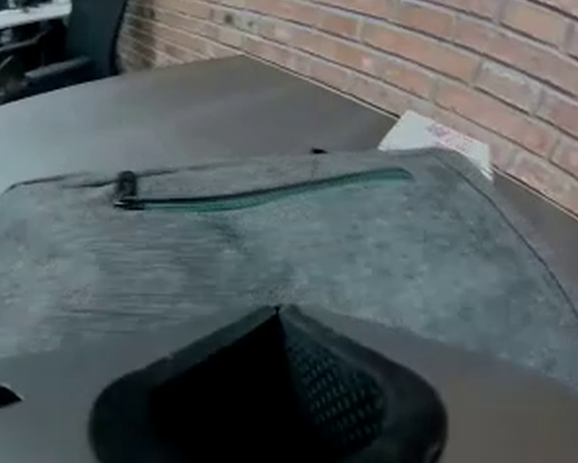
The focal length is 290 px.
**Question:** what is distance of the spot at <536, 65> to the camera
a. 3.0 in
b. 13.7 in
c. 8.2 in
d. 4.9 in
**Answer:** b. 13.7 in

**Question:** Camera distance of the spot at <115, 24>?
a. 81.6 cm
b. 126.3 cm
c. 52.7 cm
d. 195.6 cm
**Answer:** a. 81.6 cm

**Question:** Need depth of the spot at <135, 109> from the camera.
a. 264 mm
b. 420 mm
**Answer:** b. 420 mm

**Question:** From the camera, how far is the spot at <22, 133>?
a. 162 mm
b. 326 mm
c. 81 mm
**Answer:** b. 326 mm

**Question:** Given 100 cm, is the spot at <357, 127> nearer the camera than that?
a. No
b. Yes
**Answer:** b. Yes

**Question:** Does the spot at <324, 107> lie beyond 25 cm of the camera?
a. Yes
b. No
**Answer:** a. Yes

